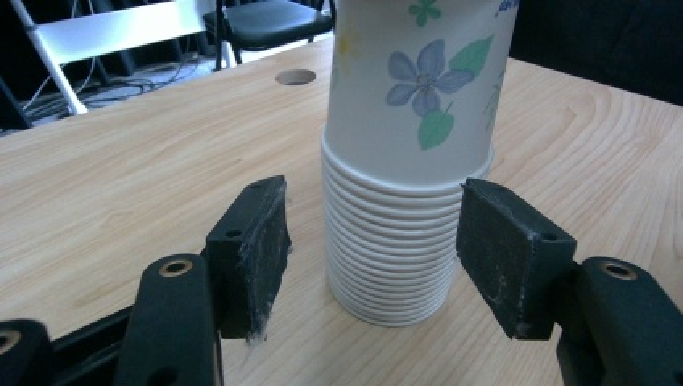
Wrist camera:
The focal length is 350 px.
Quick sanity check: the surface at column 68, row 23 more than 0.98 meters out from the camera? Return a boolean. True
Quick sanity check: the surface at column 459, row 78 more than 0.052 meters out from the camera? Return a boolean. True
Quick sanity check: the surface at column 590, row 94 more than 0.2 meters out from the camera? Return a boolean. True
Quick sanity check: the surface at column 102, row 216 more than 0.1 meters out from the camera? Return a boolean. True
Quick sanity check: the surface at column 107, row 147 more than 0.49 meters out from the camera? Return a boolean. False
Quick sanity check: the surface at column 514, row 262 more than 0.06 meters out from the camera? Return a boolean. True
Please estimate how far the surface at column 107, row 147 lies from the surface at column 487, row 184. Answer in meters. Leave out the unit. 0.337
